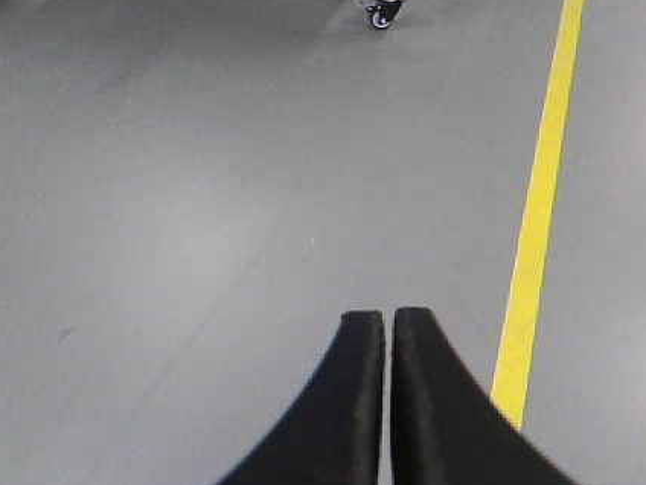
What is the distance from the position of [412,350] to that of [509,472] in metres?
0.031

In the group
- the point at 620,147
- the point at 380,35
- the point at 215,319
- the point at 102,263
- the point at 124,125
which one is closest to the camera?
the point at 215,319

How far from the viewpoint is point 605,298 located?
1.361 meters

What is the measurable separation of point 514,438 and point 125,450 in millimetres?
1225

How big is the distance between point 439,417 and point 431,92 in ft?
5.925

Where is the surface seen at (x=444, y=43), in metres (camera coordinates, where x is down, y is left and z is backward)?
(-0.537, -0.325, -1.979)

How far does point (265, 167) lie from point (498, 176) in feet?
1.679

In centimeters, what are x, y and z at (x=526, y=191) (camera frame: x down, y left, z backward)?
(-10.7, -43.1, -156.9)

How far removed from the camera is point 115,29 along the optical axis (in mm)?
2111

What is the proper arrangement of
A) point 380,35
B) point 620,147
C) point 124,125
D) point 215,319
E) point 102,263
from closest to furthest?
1. point 215,319
2. point 102,263
3. point 620,147
4. point 124,125
5. point 380,35

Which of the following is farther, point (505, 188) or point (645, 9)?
point (645, 9)

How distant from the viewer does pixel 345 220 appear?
5.057 feet

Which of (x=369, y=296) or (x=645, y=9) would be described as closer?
(x=369, y=296)

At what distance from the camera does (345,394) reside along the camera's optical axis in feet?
0.298

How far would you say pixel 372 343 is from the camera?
0.108 meters

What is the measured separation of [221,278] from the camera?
1454 millimetres

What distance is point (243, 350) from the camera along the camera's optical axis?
4.393 ft

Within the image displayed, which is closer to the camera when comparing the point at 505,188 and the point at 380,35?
the point at 505,188

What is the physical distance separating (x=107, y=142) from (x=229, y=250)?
472 millimetres

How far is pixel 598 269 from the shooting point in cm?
141.0

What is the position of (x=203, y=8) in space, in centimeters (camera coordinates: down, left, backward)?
(-67.7, 34.5, -216.9)

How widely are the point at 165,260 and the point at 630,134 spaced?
1.059m

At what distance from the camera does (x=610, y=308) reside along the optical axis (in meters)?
1.345
